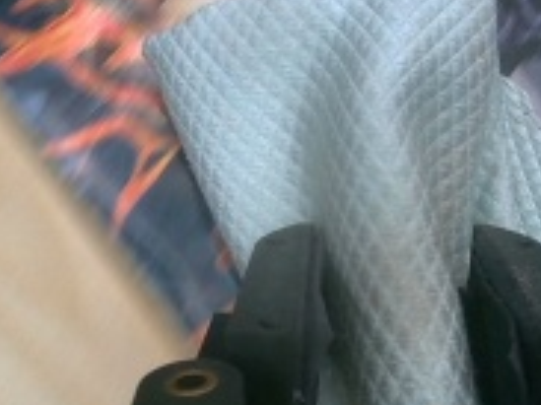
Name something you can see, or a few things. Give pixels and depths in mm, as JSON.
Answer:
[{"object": "pale grey cloth", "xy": [403, 161], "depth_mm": 84}]

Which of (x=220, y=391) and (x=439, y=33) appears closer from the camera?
(x=220, y=391)

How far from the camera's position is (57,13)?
0.456 ft

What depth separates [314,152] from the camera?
0.307ft

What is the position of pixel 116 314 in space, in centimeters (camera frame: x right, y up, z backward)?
(-2.8, -2.1, -12.2)

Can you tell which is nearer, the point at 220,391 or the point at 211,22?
the point at 220,391

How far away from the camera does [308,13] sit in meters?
0.10

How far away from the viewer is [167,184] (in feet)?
0.40

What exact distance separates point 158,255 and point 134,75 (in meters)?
0.04

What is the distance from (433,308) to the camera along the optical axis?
0.08m

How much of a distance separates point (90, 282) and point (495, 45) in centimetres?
8.4

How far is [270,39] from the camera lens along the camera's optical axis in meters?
0.10

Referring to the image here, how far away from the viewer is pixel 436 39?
92 mm

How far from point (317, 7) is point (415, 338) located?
0.05 meters

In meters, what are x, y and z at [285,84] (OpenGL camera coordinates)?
(0.002, 0.018, -0.100)

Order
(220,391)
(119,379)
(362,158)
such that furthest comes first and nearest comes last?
(119,379) → (362,158) → (220,391)

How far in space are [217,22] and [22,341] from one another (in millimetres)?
68

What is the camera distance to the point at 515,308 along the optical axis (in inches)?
2.86
